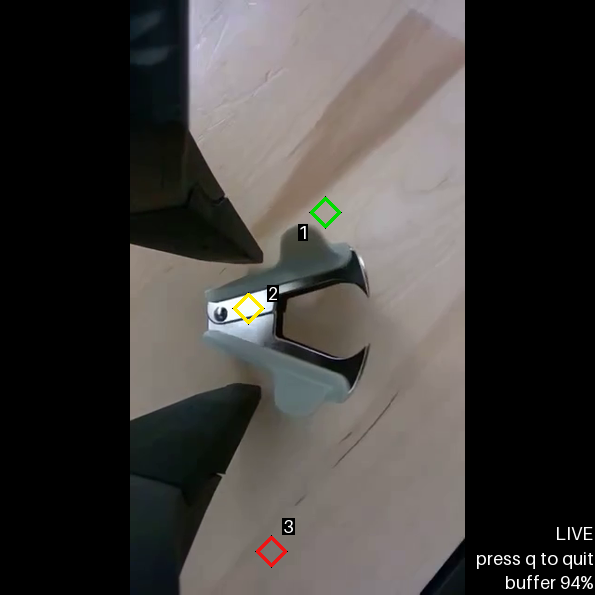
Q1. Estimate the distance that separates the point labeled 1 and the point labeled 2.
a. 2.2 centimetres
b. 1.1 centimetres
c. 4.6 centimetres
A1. c

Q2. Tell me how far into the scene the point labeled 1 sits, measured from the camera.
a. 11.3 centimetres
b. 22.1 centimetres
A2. a

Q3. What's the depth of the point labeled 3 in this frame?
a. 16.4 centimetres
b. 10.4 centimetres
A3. b

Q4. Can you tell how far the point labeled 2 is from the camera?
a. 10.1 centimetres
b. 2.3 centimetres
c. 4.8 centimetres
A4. a

